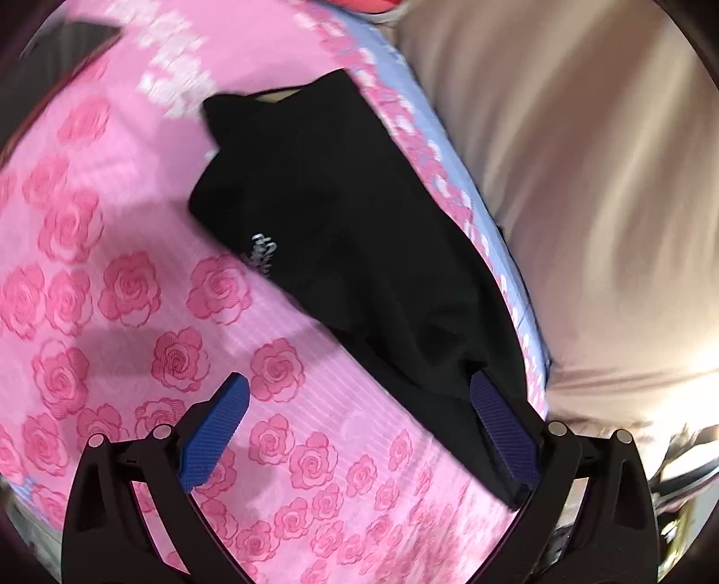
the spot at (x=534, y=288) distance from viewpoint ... 21.3 inches
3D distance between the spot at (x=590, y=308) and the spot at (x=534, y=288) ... 5.8 inches
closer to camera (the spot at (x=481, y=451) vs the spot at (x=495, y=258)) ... The spot at (x=481, y=451)
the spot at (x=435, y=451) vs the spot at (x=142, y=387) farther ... The spot at (x=435, y=451)
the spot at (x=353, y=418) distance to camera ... 7.1 inches
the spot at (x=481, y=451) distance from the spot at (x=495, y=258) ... 12.9 inches
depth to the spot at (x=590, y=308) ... 17.2 inches
